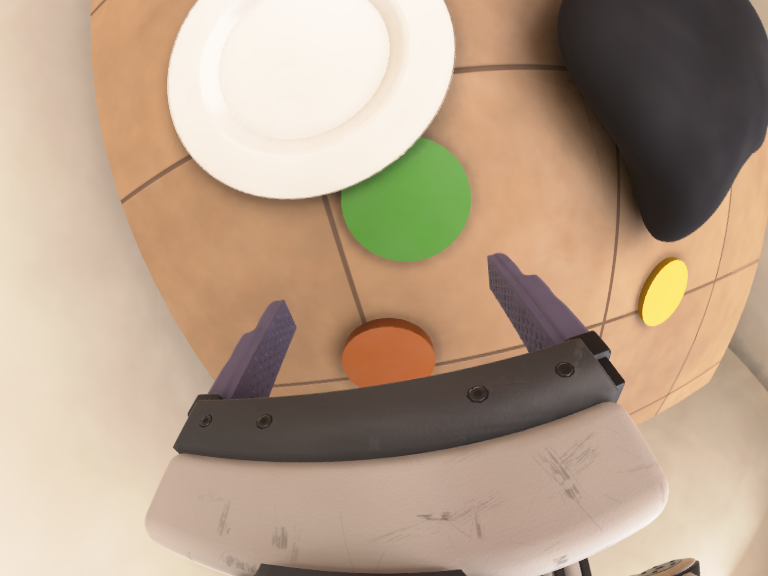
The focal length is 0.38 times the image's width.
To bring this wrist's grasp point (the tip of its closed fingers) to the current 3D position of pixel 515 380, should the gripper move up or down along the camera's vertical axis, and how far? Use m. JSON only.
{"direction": "down", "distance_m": 0.017}

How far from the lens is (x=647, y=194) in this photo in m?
0.155

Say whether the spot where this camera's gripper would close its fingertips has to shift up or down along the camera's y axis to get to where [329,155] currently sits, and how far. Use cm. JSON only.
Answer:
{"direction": "up", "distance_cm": 9.4}

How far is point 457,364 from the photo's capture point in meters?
0.288

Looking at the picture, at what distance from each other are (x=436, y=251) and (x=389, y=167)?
0.073 metres

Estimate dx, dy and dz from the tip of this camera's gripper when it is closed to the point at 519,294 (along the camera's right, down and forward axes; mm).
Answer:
(52, -1, -48)

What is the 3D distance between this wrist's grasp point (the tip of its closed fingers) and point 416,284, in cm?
9.6

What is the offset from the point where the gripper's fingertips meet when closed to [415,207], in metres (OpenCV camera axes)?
(0.022, -0.062, 0.052)

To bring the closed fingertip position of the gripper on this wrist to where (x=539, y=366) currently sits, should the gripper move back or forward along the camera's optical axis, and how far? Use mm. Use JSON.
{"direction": "back", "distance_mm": 96}

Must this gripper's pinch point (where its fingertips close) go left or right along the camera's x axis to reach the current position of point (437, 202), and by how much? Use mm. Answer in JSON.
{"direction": "right", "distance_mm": 38}

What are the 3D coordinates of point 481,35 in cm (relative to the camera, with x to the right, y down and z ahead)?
(7.1, -18.5, 14.6)

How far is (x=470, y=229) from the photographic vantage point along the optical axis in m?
0.220

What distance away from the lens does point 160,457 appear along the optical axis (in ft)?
1.142

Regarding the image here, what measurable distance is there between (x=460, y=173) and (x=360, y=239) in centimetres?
8.9

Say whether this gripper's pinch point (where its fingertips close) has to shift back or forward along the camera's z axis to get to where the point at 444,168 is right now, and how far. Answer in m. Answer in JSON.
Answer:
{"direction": "forward", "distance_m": 0.037}

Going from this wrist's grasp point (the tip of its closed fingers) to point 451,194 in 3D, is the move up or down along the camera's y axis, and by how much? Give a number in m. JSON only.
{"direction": "up", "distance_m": 0.071}

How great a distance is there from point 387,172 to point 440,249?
0.071m

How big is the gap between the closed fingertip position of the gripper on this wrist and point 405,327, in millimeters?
106

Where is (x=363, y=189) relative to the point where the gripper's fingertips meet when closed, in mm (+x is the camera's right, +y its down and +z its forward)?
(-16, -74, 46)

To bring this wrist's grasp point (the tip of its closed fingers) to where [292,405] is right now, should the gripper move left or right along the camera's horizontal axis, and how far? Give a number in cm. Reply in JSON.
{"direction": "left", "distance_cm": 2.4}
